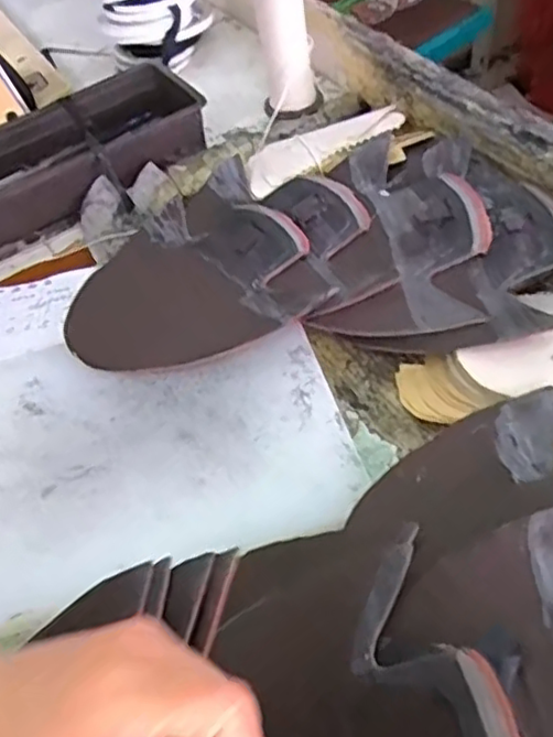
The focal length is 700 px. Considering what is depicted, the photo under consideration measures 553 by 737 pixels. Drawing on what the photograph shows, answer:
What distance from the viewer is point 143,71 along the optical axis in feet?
2.393

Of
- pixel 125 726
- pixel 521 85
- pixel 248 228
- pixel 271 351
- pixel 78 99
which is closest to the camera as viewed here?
pixel 125 726

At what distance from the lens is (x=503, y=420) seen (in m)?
0.413

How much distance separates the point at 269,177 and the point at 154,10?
34.2cm

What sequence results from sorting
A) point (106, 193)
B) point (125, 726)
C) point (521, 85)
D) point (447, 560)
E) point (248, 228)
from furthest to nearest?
1. point (521, 85)
2. point (106, 193)
3. point (248, 228)
4. point (447, 560)
5. point (125, 726)

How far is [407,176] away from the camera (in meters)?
0.564

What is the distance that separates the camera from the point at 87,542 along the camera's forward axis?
0.391 m

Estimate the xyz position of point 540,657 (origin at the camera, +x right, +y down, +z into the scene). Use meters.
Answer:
(0.113, 0.124, 0.298)

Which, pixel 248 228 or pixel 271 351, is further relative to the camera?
pixel 248 228

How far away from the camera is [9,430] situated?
1.496 feet

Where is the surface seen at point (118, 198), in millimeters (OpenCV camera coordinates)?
(-145, -156, 647)

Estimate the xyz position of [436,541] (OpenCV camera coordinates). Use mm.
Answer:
(79, 85, 343)

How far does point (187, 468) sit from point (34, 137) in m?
0.465

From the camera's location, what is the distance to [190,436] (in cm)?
42.8

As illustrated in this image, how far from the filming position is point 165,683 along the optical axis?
0.684 ft

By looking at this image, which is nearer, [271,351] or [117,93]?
[271,351]

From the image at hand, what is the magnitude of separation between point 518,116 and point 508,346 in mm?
204

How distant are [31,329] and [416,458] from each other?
0.332 meters

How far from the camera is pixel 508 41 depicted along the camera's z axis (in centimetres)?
226.6

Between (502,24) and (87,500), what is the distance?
2319 millimetres

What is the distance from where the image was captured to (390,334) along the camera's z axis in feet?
1.551

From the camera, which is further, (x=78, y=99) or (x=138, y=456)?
(x=78, y=99)

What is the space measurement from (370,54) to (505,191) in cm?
22.5
